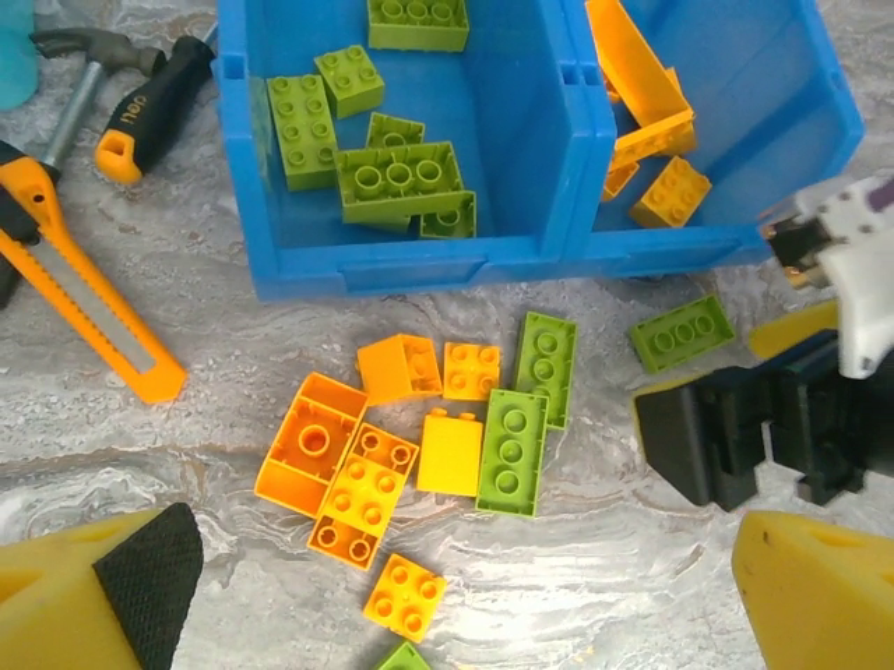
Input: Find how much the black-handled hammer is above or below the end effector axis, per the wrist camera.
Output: About 3.3 inches up.
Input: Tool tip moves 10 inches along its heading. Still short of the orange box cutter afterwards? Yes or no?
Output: no
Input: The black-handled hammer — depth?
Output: That's 12.1 inches.
